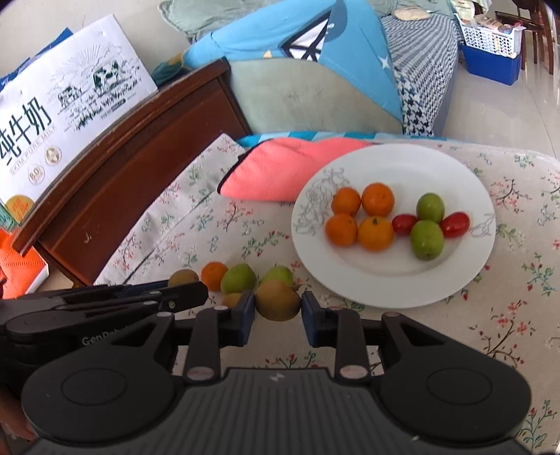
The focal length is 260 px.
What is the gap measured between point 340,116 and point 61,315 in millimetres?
437

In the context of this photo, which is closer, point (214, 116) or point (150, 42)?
point (214, 116)

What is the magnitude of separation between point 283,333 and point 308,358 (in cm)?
3.2

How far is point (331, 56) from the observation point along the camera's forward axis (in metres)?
0.31

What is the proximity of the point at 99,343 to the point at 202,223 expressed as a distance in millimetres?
309

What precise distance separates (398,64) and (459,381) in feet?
1.88

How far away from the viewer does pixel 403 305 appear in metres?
0.17

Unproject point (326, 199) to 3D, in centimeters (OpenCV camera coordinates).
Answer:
(5.4, -3.9, 27.5)

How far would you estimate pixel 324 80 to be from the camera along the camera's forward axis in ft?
1.15

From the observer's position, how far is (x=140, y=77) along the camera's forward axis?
36.4 cm

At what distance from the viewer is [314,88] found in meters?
0.37

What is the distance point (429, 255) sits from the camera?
0.600 ft

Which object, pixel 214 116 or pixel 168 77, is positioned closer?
pixel 214 116

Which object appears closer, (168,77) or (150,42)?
(168,77)

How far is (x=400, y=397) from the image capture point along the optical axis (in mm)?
45

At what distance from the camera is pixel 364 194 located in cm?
23.4

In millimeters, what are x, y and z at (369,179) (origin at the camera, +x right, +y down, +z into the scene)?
(105, -63, 276)

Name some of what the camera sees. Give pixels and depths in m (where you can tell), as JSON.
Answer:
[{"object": "white plate", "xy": [350, 280], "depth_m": 0.205}, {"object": "small brown fruit", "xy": [232, 299]}, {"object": "milk carton box", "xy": [67, 105]}]
